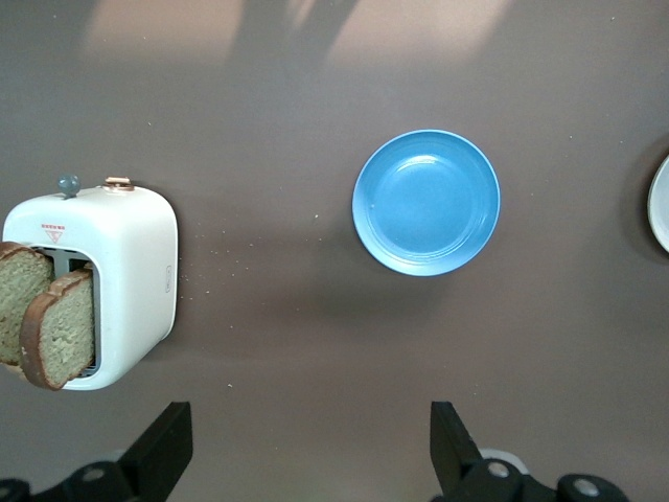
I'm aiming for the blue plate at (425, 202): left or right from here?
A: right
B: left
A
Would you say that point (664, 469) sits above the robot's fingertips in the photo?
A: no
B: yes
A
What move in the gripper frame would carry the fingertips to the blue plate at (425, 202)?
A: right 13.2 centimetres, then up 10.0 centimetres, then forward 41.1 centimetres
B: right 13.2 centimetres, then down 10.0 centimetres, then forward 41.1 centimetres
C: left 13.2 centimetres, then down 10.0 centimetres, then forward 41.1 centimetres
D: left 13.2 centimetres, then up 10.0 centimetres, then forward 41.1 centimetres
A
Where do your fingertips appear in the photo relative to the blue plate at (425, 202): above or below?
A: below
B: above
A
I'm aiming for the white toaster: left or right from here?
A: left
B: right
A
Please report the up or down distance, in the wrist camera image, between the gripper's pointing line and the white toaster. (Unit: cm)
Up 0.6 centimetres.
